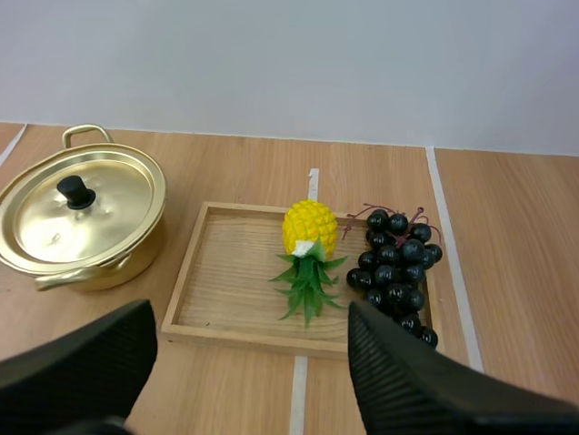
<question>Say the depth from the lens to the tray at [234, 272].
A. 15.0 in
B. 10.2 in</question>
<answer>A</answer>
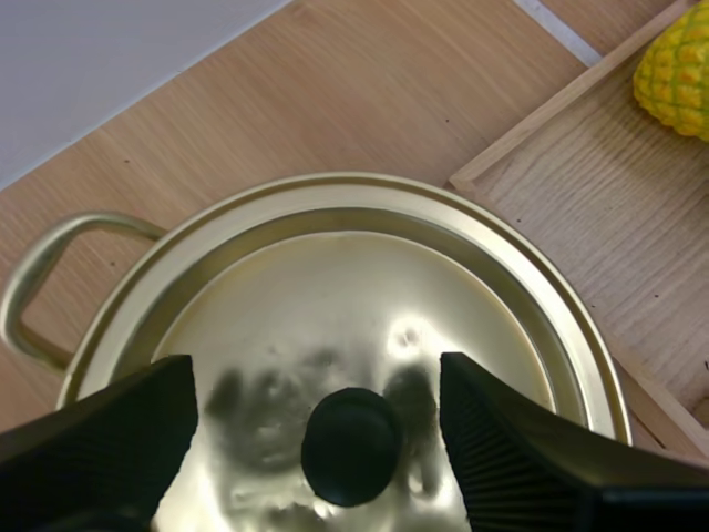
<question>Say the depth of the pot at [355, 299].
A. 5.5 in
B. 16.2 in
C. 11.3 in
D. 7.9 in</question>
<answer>A</answer>
